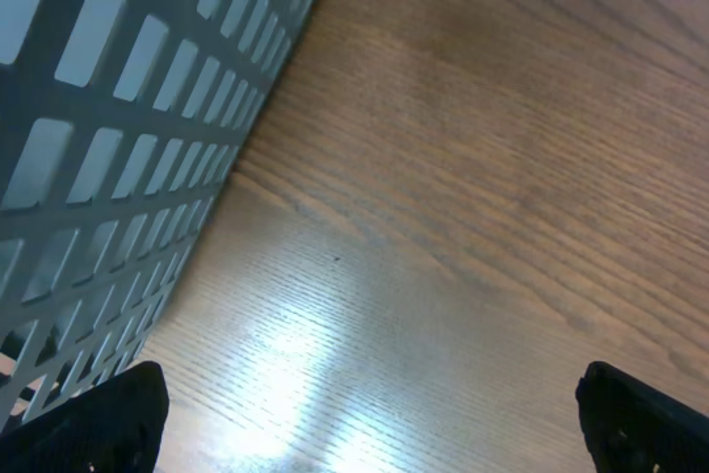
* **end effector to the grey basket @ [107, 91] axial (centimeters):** 5.6
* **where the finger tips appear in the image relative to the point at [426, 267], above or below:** below
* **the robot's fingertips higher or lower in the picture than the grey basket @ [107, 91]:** lower
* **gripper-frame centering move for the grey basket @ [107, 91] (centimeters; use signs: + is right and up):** [-7.4, 5.7]
